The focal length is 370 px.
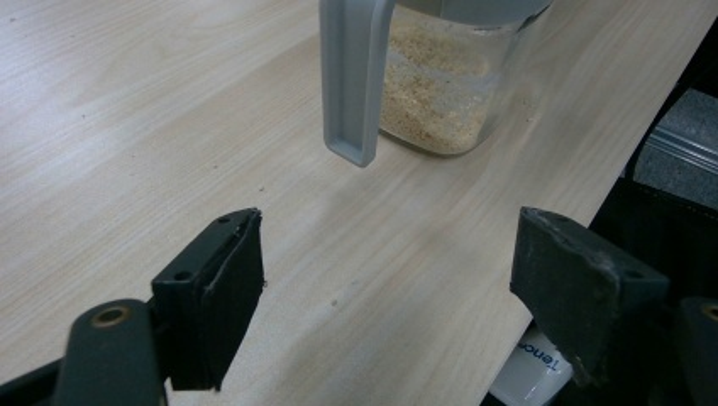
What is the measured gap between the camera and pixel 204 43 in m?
0.233

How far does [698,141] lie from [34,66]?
4.700 feet

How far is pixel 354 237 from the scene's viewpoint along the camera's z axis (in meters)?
0.154

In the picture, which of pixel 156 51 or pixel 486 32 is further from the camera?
pixel 156 51

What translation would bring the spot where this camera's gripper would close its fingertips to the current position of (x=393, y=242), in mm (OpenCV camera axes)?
(5, 10, 40)

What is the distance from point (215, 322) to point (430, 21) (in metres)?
0.116

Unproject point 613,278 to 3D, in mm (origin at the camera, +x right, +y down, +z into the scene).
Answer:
(45, 13, 64)

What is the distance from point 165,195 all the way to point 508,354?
0.156 meters

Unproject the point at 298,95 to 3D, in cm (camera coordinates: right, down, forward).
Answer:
(-3.3, -6.0, 20.5)

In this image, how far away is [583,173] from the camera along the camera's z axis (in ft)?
0.571

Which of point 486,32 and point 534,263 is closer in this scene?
point 534,263

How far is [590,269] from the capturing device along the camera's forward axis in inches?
2.75

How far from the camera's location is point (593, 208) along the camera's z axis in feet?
0.532

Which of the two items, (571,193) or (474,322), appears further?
(571,193)

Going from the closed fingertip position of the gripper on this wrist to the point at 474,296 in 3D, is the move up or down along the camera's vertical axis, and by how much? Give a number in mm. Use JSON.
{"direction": "down", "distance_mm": 30}

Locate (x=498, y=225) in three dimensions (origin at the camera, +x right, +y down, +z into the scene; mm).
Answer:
(61, 10, 158)

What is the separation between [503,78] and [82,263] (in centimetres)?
18.6

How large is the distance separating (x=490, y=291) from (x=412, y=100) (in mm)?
85

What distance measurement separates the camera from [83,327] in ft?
0.199

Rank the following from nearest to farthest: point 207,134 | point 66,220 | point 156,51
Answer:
1. point 66,220
2. point 207,134
3. point 156,51

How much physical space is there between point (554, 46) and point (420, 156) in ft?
0.434

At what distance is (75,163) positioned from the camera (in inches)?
6.91

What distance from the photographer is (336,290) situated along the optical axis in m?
0.141

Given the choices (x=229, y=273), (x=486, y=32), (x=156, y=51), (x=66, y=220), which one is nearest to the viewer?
(x=229, y=273)

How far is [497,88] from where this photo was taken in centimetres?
15.1

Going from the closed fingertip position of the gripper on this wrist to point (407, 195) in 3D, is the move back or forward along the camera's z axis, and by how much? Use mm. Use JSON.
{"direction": "forward", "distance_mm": 54}

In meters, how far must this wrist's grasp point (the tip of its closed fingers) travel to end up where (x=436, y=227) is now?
0.051
